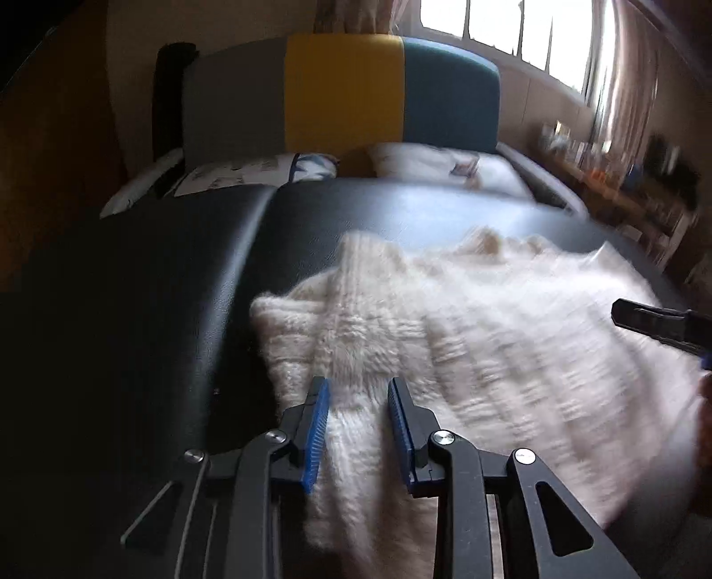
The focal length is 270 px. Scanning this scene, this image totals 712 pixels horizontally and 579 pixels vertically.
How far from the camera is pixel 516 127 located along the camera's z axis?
94.0 centimetres

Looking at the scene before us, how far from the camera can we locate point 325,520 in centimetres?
8.8

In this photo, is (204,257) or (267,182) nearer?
(204,257)

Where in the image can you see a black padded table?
[177,267]

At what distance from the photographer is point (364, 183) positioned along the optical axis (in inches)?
14.86

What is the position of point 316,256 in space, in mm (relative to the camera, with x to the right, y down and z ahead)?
(-37, -51, 253)

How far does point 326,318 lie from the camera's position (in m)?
0.157

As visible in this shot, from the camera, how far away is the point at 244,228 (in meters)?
0.288

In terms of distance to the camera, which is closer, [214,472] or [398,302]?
[214,472]

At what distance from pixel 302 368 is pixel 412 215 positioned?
0.834ft

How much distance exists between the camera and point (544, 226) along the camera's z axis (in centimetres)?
34.6

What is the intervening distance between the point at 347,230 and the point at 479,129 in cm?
87.7

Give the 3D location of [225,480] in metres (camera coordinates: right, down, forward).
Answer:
(-0.038, 0.050, 0.062)

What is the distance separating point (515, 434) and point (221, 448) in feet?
0.530

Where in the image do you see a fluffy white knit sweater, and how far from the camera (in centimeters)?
(467, 338), 14.9 centimeters

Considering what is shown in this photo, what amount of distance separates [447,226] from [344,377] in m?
0.251

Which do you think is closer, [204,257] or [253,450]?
[253,450]

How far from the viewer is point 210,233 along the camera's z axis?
28.1cm

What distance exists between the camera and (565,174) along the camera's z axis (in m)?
0.817

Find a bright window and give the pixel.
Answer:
[511,31]

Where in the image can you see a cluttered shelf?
[623,191]
